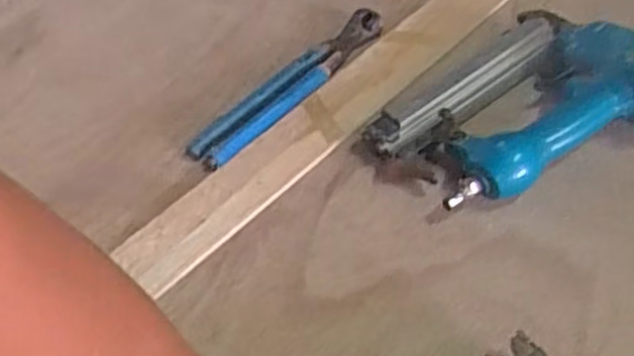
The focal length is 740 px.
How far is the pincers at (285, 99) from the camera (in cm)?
64.3
